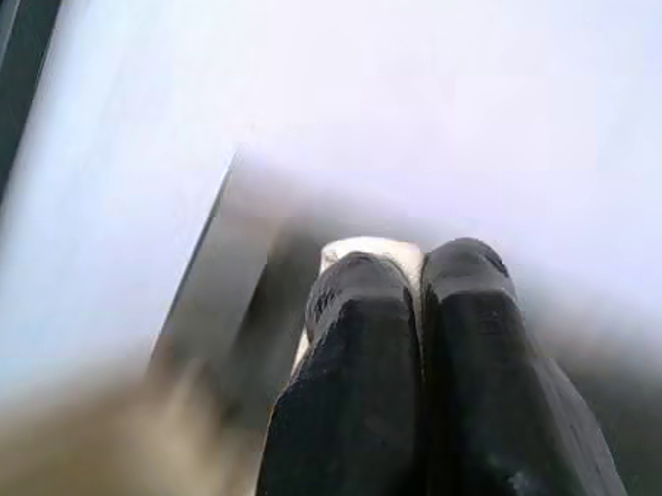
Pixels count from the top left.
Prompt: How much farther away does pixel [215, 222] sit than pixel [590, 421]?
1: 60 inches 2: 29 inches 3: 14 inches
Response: 3

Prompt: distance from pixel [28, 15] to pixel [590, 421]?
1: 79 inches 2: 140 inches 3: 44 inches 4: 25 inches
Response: 4

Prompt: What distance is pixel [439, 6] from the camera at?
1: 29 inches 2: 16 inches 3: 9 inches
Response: 2

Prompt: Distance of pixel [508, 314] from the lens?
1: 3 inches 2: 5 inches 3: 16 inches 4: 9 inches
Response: 1

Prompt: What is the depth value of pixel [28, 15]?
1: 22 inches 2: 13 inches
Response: 1

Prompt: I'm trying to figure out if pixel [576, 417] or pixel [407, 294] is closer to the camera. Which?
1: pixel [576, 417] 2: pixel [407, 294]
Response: 1

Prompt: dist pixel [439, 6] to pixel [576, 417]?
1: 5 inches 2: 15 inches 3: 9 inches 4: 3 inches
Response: 2

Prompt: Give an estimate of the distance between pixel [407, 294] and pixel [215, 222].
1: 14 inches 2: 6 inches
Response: 1

